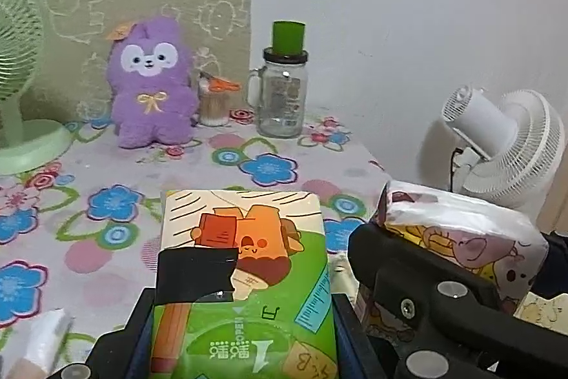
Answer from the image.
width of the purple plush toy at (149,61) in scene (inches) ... 4.9
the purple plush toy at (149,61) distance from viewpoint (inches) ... 22.8
